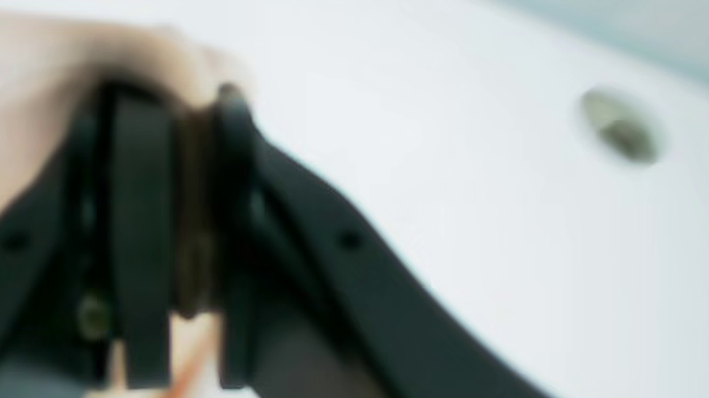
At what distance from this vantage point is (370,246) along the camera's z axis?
0.085 metres

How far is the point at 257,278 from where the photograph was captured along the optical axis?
0.305ft

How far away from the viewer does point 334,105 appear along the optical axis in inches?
16.79

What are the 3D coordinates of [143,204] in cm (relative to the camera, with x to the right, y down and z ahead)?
(-2.7, 0.1, 9.0)

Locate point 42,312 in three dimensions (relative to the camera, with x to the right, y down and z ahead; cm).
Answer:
(-3.5, 1.3, 7.5)

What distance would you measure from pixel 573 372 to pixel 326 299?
13.93 inches

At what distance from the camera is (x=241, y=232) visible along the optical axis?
0.297 ft

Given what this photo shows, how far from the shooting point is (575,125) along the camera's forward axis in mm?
506

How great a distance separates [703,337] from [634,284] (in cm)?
4.6

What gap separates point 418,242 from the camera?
0.403 metres

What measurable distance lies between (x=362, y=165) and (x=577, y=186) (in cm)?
14.3

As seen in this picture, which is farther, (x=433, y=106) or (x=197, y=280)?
(x=433, y=106)

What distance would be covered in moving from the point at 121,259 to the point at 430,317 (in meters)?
0.039

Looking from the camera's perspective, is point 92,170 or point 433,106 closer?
point 92,170

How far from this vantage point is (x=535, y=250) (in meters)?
0.437

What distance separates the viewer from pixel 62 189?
0.286 feet

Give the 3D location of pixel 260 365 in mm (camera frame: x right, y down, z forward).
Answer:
(-13, 23, 99)

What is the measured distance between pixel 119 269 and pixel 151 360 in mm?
15

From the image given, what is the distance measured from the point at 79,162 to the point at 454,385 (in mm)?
55

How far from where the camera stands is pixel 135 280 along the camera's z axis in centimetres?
9.0
